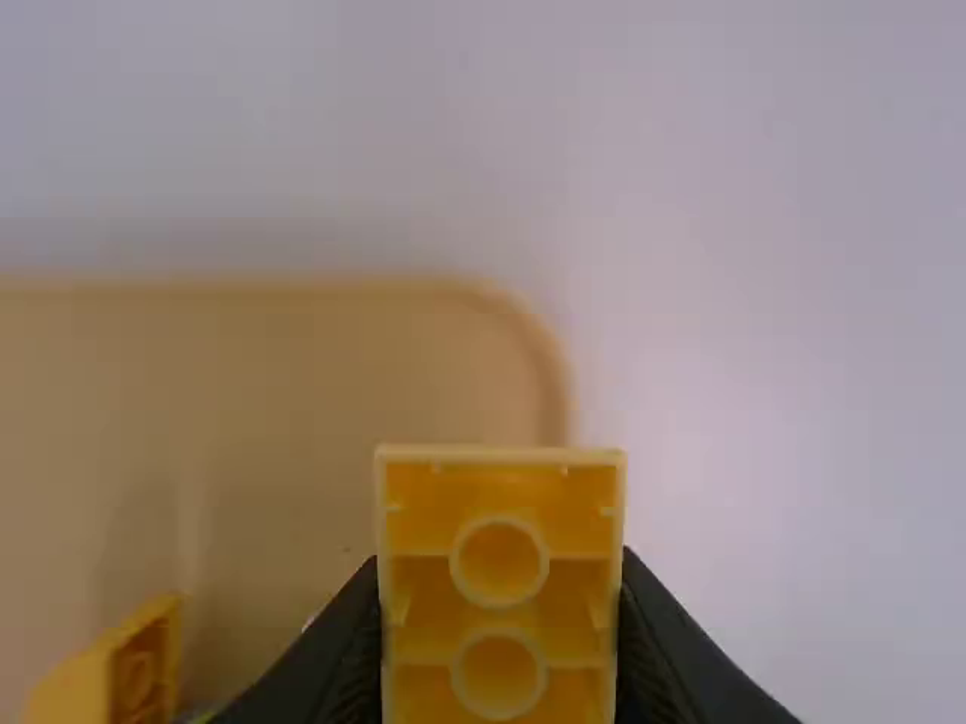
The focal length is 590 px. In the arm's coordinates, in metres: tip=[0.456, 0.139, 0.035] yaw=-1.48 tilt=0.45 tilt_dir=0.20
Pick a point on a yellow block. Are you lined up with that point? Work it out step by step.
Yellow block: at (498, 572)
Spot straight below the gripper: (498, 581)
Error right in the image ≈ 0.001 m
Error up in the image ≈ 0.006 m
Image right, in the arm's axes = (cos(yaw), sin(yaw)) = (cos(-1.48), sin(-1.48)) = (0.091, -0.996)
Image up, in the arm's axes = (-sin(yaw), cos(yaw)) = (0.996, 0.091)
Move = error right × image right + error up × image up = 0.001 × (0.091, -0.996) + 0.006 × (0.996, 0.091) = (0.006, 0.000) m
Target = tip + move = (0.456, 0.139) + (0.006, 0.000) = (0.462, 0.139) m
Length of the move = √(0.006² + 0.000²) = 0.006 m
Lined up (within 0.02 m)? 0.006 < 0.02, so yes
